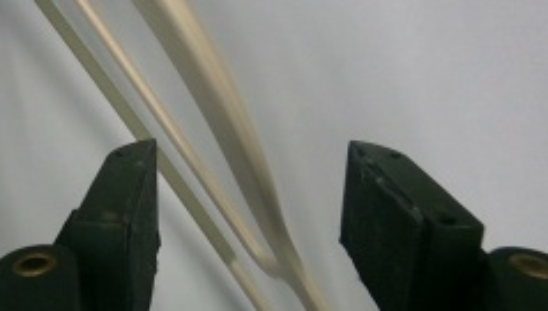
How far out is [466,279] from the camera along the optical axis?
7.8cm

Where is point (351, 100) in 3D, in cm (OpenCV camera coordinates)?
(3.6, -2.7, 25.0)

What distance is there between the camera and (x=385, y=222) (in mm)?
88

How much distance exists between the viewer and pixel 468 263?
3.04 inches

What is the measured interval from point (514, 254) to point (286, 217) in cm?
15.8

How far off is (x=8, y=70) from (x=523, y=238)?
0.835 feet

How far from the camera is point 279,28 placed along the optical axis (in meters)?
0.250

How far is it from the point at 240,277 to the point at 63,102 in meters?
0.113

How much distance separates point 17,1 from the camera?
0.226m

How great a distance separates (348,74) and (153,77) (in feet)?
0.313

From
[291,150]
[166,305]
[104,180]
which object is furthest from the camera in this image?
[291,150]

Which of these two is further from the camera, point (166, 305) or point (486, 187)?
point (486, 187)

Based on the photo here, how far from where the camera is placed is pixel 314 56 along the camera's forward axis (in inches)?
9.87

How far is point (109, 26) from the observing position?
0.233 m

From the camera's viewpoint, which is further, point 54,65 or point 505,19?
point 505,19

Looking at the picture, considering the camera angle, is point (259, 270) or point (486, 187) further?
point (486, 187)

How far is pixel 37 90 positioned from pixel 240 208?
0.108 metres

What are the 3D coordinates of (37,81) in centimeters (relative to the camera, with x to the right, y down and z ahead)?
(-11.0, -3.4, 22.0)

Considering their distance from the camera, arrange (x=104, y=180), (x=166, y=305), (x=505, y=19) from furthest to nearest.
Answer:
(x=505, y=19)
(x=166, y=305)
(x=104, y=180)

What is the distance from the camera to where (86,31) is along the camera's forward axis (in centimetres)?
23.0

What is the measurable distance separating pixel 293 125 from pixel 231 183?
41 mm

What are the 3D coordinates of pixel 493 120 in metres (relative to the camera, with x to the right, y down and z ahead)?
(0.107, -0.017, 0.263)

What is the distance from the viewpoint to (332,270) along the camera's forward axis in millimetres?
230
